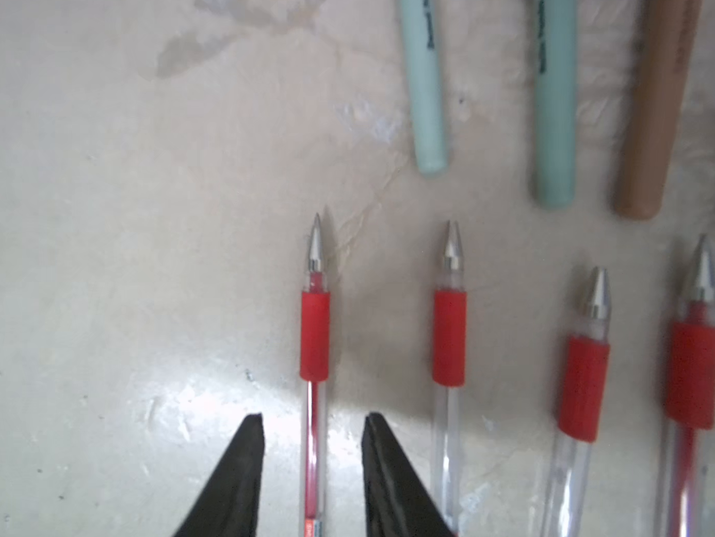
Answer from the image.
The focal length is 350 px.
How far would my fingertips travel in a straight line to get to the bare red pen at column 315, row 337, in cm? Roughly is fine.
Answer:
Approx. 3 centimetres.
